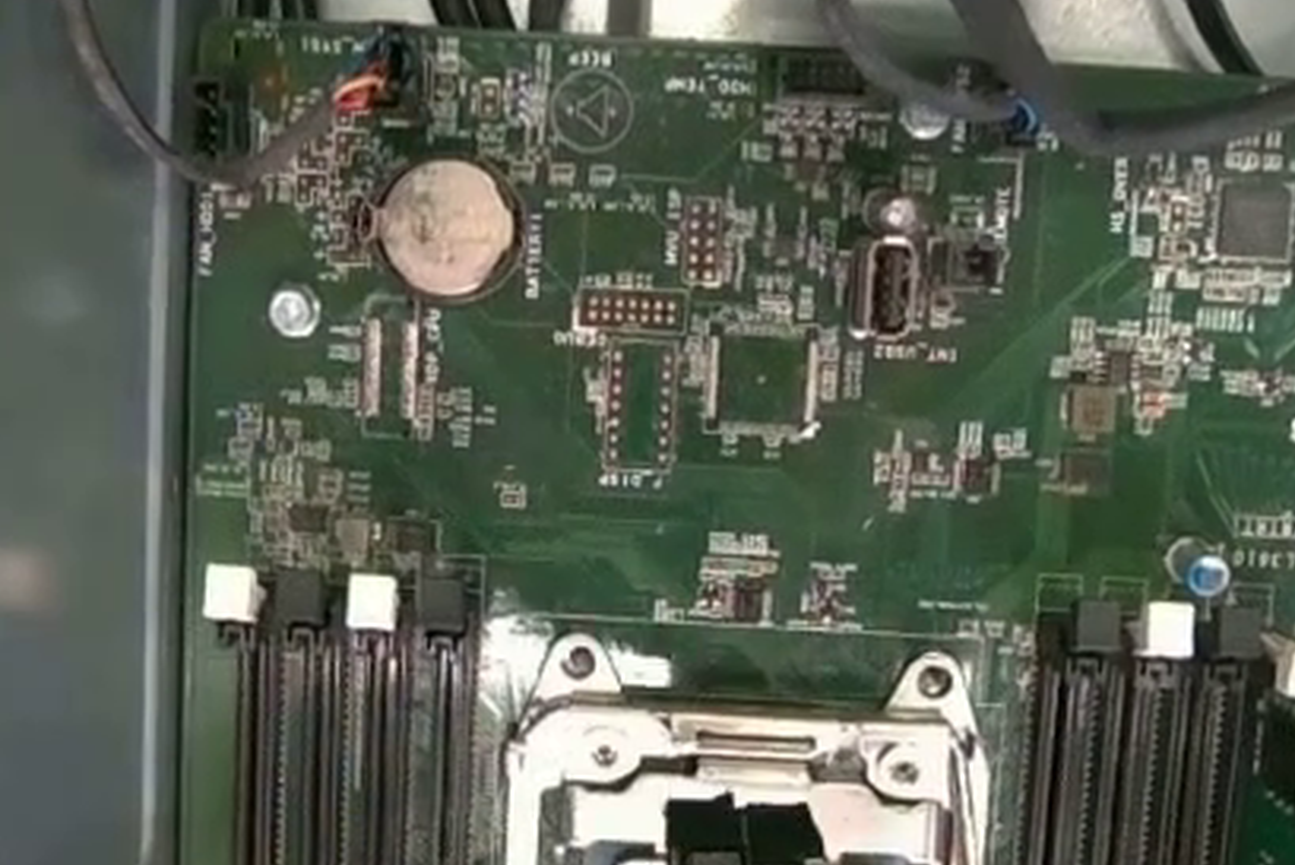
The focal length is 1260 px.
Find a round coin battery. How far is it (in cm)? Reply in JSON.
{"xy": [444, 229], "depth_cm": 18.9}
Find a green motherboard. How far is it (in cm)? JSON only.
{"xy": [926, 422], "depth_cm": 19.8}
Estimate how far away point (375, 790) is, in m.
0.200
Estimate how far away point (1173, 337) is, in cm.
19.7
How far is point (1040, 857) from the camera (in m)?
0.201
